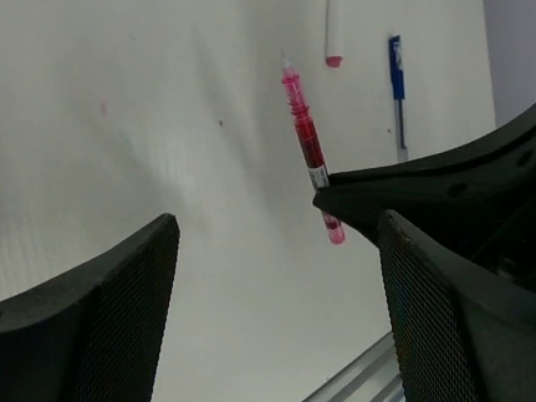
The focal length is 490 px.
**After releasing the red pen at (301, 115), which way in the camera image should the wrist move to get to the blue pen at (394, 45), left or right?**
Right

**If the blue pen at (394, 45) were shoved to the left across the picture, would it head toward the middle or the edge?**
The middle

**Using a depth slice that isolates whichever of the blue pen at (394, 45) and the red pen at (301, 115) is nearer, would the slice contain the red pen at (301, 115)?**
Yes

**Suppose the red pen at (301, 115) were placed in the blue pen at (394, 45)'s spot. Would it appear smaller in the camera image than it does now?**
Yes

